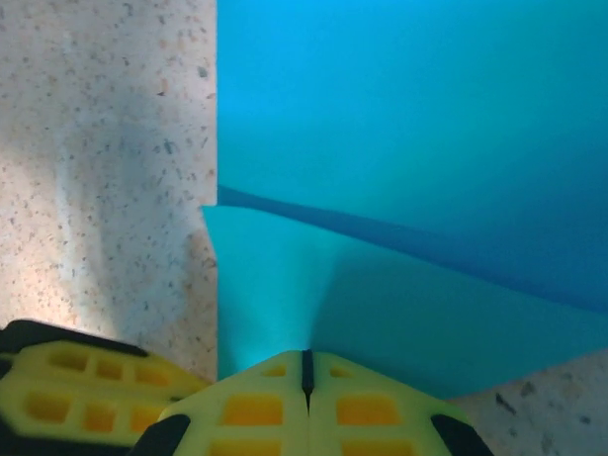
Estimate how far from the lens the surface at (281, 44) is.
approximately 3.5 inches
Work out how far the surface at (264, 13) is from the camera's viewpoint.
approximately 3.5 inches
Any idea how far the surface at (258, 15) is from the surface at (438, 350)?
approximately 3.3 inches
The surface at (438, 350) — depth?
approximately 3.0 inches
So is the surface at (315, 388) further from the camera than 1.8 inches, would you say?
yes
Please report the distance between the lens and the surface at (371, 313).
approximately 3.3 inches
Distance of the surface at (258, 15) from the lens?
approximately 3.6 inches
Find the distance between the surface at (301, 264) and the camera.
approximately 3.7 inches
